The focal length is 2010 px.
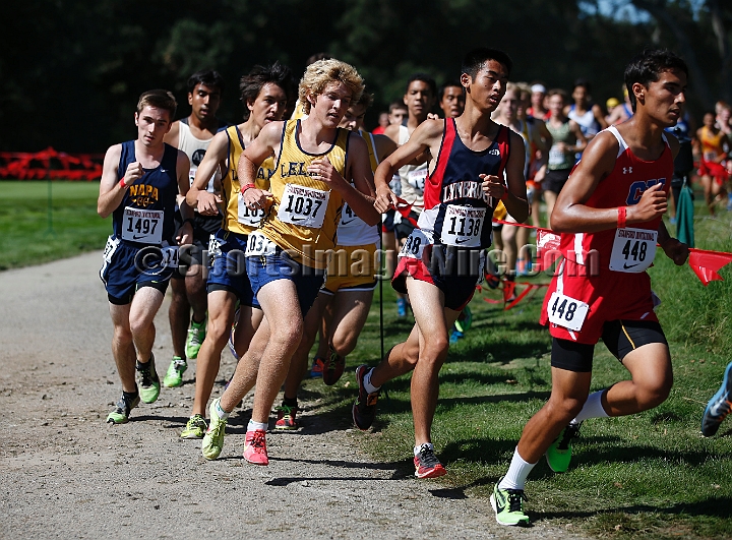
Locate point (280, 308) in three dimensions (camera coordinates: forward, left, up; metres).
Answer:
(10.65, 0.45, -0.20)

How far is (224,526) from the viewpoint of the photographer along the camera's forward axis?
28.9ft

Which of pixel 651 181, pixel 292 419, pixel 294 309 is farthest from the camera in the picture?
pixel 292 419

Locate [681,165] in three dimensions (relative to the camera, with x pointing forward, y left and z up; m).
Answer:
(22.03, -3.46, 1.15)

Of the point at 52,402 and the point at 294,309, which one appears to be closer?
the point at 294,309

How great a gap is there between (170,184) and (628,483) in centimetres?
451

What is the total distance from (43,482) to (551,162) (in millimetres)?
17603

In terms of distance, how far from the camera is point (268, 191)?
459 inches

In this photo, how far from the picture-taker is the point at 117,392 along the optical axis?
14836 millimetres

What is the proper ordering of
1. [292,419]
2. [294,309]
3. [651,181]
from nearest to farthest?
[651,181] → [294,309] → [292,419]

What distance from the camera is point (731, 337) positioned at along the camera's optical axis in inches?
612

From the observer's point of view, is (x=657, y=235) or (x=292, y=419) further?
(x=292, y=419)

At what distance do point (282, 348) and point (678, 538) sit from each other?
2.88m

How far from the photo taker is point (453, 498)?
9.73 metres

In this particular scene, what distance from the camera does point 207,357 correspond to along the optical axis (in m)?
12.4

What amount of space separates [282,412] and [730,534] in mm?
5015

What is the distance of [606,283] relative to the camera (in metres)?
8.76

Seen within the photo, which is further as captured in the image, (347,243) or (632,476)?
(347,243)

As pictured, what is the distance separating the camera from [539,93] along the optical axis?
32344mm

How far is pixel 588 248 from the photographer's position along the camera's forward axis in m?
8.87

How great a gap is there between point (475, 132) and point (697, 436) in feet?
7.46

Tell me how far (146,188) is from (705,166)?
23.6m

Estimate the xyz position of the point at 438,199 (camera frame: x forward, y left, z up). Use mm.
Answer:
(11039, -399, 385)
